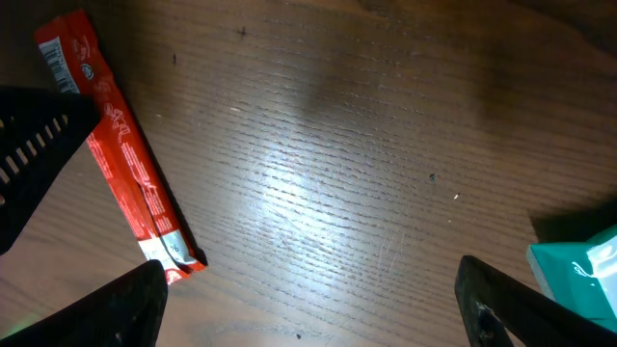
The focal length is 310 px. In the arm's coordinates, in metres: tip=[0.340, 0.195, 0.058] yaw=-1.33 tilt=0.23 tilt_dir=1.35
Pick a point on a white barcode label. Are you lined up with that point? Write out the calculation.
White barcode label: at (50, 47)
Where the gripper would land: (333, 198)
Gap right in the image ≈ -0.145 m
Gap up in the image ≈ 0.073 m
Image right, in the arm's axes = (cos(yaw), sin(yaw)) = (cos(-1.33), sin(-1.33)) = (0.238, -0.971)
Image up, in the arm's axes = (-sin(yaw), cos(yaw)) = (0.971, 0.238)
Move = gap right × image right + gap up × image up = -0.145 × (0.238, -0.971) + 0.073 × (0.971, 0.238) = (0.036, 0.158) m
New position = tip + move = (0.340, 0.195) + (0.036, 0.158) = (0.376, 0.353) m
Length of the move = √(0.036² + 0.158²) = 0.162 m
Lined up (within 0.02 m)? 0.162 ≥ 0.02, so no
